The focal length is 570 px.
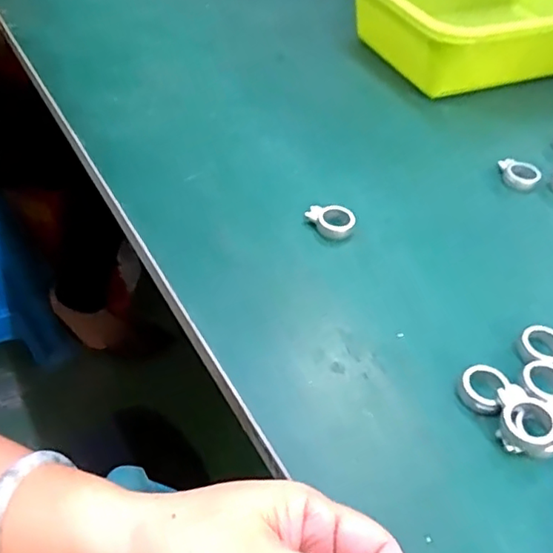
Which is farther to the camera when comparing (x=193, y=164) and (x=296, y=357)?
(x=193, y=164)

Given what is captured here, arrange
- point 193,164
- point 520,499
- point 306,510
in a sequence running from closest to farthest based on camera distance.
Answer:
point 306,510 < point 520,499 < point 193,164

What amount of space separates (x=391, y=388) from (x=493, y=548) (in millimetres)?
94

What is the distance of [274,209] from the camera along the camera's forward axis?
419 millimetres

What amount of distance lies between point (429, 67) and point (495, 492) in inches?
14.39

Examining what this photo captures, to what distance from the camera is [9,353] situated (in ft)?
3.44

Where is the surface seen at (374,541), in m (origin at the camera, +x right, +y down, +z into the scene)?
(0.037, 0.102, 0.224)

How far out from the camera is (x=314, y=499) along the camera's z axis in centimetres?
23.1

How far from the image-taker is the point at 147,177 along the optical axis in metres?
0.44

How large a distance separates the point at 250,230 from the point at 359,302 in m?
0.09

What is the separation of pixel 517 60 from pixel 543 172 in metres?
0.14

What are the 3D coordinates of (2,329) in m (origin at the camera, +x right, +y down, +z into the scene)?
(-0.498, 0.097, 1.007)

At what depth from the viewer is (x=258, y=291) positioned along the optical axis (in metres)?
0.37

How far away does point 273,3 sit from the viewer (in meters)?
0.65

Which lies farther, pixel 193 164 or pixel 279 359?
pixel 193 164

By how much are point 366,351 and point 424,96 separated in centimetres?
31.2

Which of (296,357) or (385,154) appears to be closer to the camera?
(296,357)

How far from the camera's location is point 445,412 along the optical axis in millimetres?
321

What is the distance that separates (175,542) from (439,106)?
1.533ft

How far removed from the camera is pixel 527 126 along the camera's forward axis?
1.726 feet

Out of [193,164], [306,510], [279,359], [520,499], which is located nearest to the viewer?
[306,510]

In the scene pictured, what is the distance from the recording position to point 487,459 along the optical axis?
301mm

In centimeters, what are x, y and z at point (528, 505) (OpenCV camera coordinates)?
(12.0, 11.1, 28.4)
